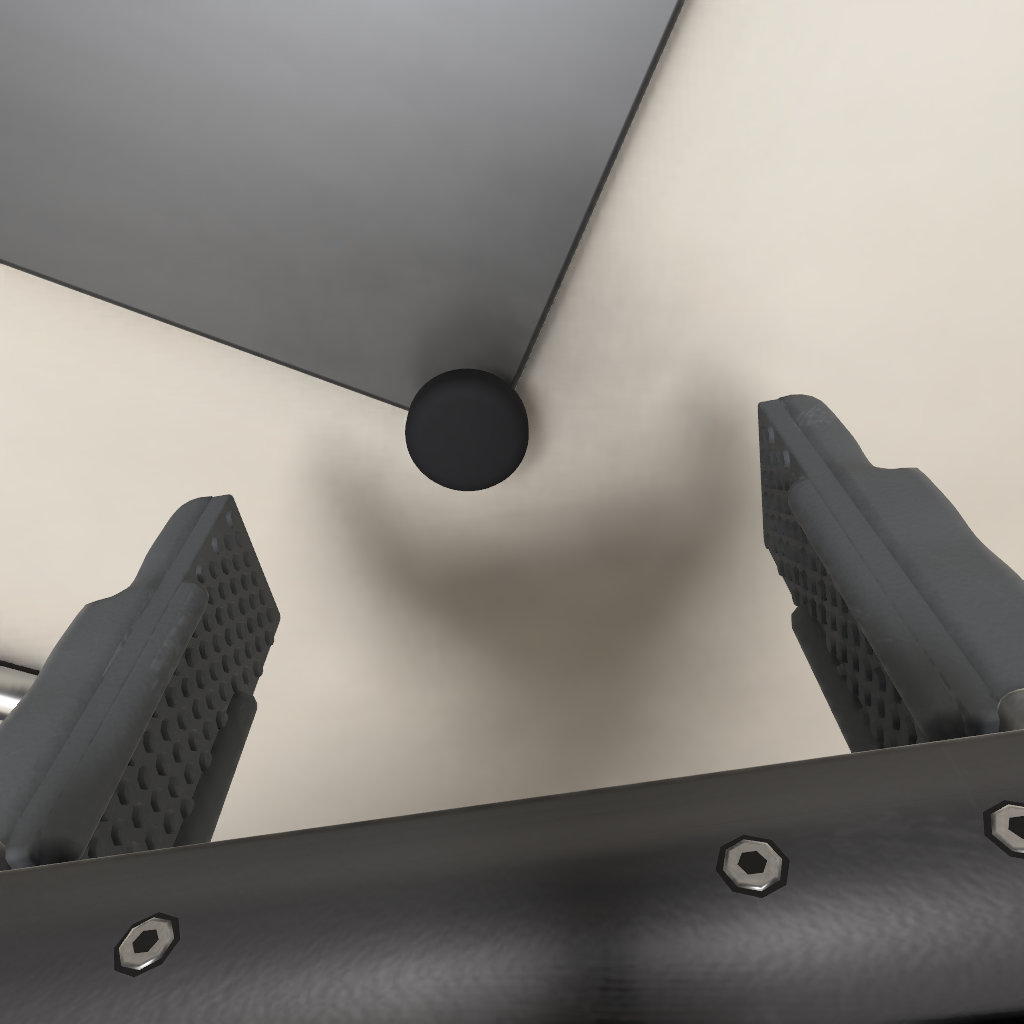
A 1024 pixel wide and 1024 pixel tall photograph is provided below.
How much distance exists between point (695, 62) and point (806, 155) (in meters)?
0.034

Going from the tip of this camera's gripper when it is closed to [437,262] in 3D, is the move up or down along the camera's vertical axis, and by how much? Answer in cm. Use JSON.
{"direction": "up", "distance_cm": 5.8}

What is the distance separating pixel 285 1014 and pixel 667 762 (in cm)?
25.8

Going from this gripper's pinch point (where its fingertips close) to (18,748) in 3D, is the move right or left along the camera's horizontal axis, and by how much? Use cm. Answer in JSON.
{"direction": "left", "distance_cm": 5.5}

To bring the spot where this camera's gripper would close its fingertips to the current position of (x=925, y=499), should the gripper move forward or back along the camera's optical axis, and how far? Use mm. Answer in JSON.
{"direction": "back", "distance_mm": 46}

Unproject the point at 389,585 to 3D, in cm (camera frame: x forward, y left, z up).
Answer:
(25.9, 3.7, -2.2)

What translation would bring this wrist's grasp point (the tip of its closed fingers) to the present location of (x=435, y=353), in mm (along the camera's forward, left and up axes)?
(54, 17, 39)

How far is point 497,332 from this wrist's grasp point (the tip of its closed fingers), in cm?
6.7

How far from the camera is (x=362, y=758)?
0.295m

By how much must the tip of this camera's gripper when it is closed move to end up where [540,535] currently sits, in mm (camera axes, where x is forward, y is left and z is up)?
(97, -10, -6)

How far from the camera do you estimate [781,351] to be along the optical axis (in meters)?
0.223

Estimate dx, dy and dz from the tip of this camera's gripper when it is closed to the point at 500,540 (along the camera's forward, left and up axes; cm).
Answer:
(9.8, 0.2, -0.8)

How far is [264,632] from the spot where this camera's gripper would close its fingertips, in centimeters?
4.8

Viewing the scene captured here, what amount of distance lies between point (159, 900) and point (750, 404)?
0.198 m

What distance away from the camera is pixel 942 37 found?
0.187 m

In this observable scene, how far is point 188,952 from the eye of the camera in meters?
0.060

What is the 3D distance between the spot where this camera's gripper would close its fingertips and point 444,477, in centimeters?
4.5

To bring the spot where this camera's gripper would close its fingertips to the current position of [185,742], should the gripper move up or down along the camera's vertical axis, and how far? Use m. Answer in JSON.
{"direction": "down", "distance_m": 0.031}

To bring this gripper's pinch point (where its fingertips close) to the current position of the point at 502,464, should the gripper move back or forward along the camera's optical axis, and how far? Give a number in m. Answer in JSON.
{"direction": "forward", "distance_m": 0.040}

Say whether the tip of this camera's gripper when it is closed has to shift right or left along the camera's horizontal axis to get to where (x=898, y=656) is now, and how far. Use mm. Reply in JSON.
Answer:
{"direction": "right", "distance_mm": 41}
